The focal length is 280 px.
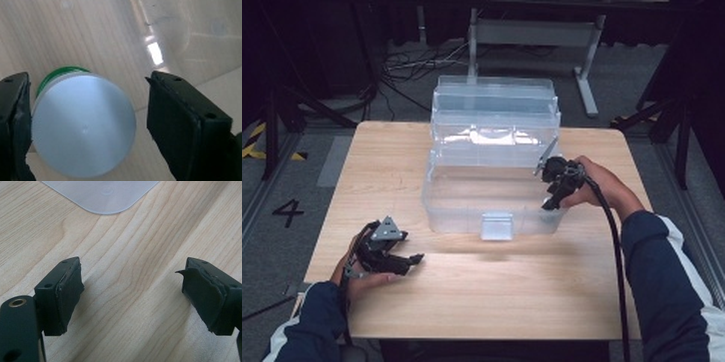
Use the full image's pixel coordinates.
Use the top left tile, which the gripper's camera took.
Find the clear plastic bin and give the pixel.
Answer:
(206,16)

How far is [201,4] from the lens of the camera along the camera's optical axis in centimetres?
17.3

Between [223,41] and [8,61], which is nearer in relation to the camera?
[8,61]

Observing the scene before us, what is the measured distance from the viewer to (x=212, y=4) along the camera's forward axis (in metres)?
0.17

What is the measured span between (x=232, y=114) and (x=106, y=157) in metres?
0.11

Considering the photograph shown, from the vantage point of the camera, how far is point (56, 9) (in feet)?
0.50

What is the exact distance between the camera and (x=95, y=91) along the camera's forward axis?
0.11 m

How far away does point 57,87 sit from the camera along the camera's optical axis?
10.2 centimetres

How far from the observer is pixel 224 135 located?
77 millimetres

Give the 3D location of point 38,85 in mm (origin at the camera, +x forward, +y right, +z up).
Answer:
(155, -47, 3)

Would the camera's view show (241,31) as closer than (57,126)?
No

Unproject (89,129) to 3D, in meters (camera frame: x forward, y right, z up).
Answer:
(0.107, -0.012, -0.015)

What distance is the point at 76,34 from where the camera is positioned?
0.512ft

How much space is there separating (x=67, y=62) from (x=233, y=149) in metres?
0.10

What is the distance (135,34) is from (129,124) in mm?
71

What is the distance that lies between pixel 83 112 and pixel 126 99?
17mm

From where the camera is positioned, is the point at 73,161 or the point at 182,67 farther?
the point at 182,67

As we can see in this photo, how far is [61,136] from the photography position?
0.10m
